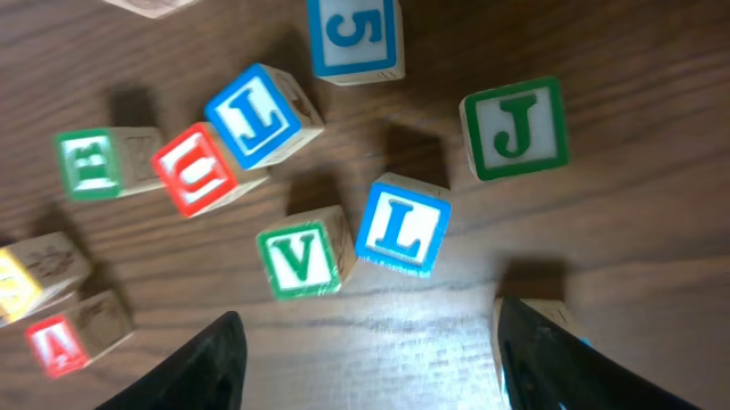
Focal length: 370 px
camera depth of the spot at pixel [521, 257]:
16.0 cm
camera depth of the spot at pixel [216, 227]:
18.8 cm
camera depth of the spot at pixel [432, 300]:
17.2 cm
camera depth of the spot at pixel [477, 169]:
12.6 cm
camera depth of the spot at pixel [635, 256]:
15.0 cm
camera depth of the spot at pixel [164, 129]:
18.4 cm
